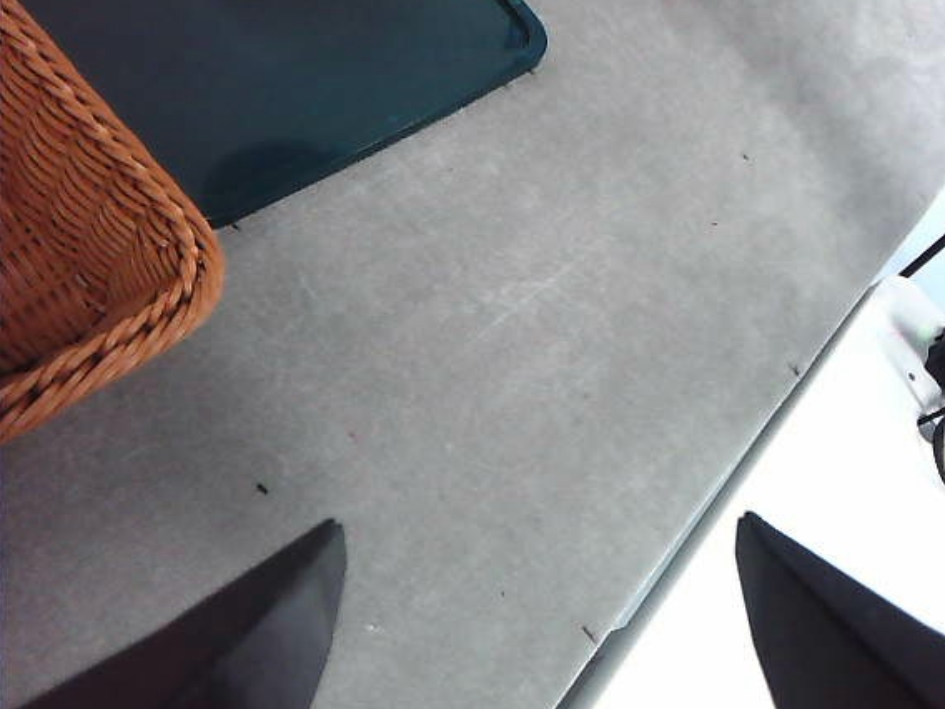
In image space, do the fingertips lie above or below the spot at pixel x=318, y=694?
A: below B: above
B: above
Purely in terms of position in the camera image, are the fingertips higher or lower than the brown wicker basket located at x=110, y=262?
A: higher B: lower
B: lower
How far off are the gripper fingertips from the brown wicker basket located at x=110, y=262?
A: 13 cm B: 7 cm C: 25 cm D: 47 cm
C: 25 cm
